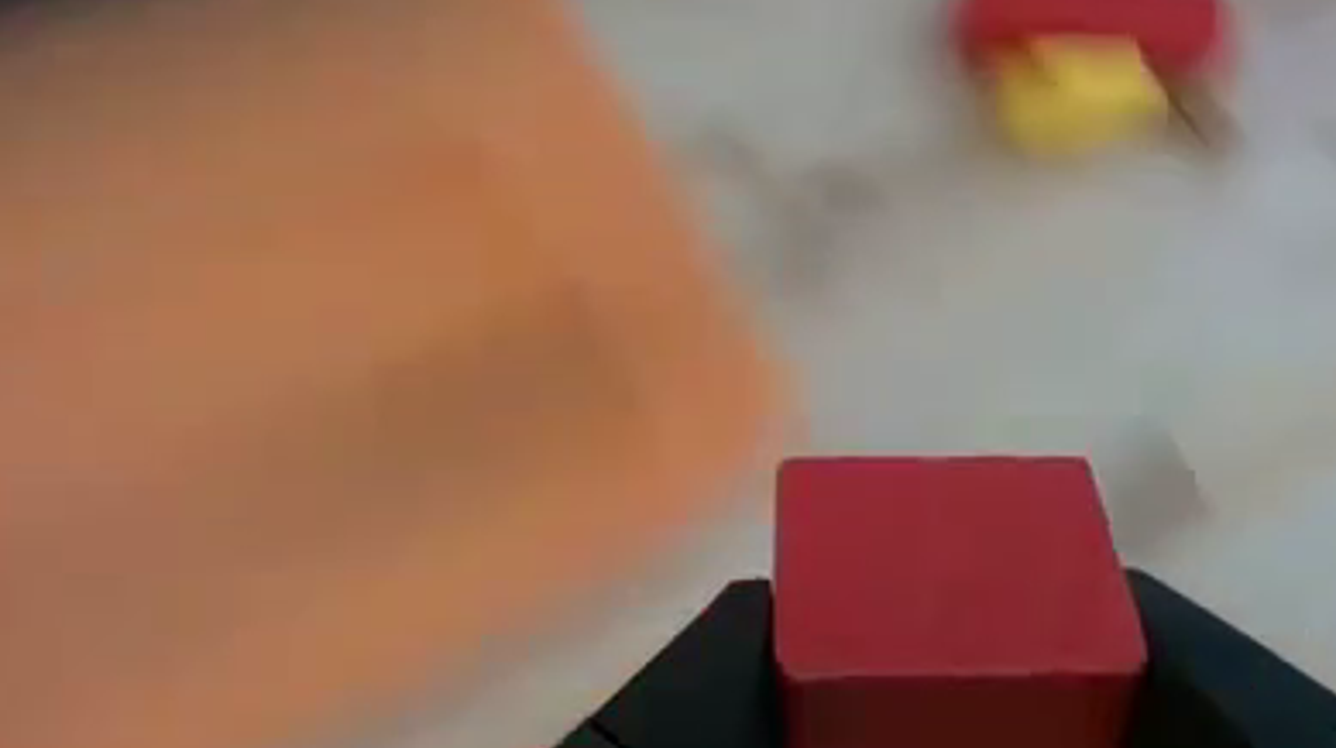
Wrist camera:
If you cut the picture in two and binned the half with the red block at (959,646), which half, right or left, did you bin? right
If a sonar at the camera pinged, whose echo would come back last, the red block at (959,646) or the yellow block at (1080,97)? the yellow block
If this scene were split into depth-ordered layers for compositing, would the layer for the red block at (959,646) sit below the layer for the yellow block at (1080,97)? no
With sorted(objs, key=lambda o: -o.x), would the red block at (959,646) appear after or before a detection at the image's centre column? before
